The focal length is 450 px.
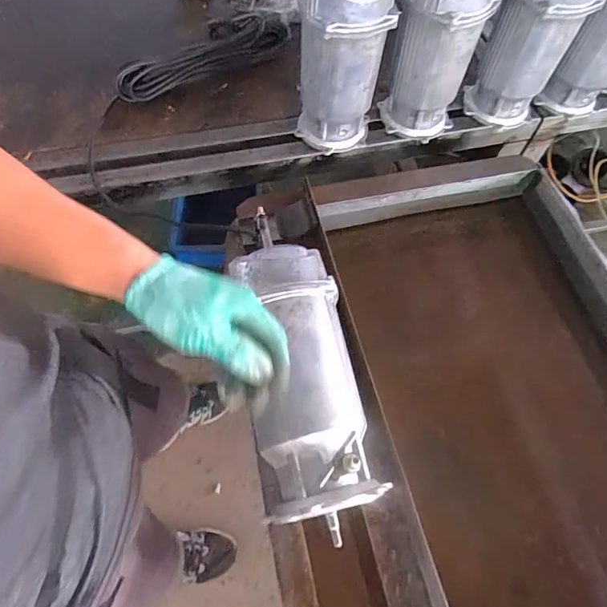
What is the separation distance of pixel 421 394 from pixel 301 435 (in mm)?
397

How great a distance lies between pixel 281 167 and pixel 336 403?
47.6 centimetres

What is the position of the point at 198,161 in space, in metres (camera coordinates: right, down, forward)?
(-0.183, -0.252, 0.766)

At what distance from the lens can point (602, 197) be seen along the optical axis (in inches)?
70.15

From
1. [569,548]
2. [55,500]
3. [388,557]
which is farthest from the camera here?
[569,548]

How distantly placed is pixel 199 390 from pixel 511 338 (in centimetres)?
90.0

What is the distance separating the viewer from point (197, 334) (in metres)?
0.37

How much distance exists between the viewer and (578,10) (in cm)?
61.2

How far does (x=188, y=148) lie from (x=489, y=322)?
621mm

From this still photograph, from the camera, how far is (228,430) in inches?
52.92

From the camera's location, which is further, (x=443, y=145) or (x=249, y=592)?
(x=249, y=592)

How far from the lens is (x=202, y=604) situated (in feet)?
4.27

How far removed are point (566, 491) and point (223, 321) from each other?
650 millimetres

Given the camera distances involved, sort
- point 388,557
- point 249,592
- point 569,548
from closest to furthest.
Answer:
point 388,557 < point 569,548 < point 249,592

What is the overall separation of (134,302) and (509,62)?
0.74 meters

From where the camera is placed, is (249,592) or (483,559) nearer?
(483,559)

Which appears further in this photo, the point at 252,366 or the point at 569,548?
the point at 569,548

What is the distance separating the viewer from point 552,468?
746 mm

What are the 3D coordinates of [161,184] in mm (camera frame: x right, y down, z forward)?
(-243, -207, 756)

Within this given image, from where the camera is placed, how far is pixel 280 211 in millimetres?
711

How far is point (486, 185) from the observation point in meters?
0.80

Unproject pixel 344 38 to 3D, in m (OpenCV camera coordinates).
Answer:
(0.057, -0.371, 0.584)

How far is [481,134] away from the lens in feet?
2.75
